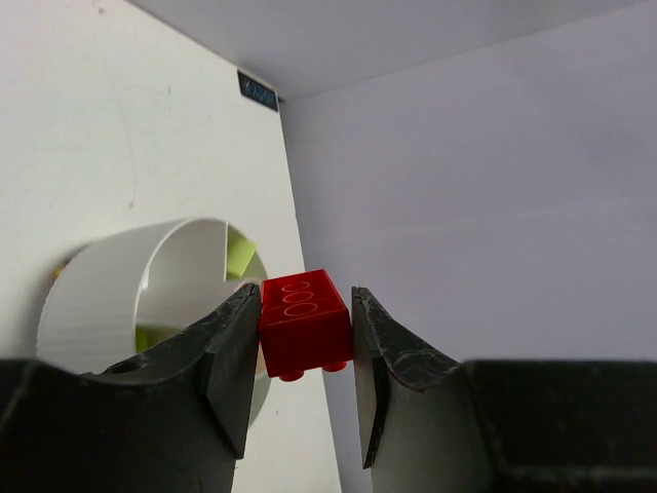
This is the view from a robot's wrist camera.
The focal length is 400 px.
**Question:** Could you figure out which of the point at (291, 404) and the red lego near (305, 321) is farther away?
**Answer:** The point at (291, 404).

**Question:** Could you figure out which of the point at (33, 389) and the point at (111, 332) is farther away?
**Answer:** The point at (111, 332).

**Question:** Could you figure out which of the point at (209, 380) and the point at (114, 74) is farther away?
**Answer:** The point at (114, 74).

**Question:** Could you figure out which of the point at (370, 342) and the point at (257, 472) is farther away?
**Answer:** The point at (257, 472).

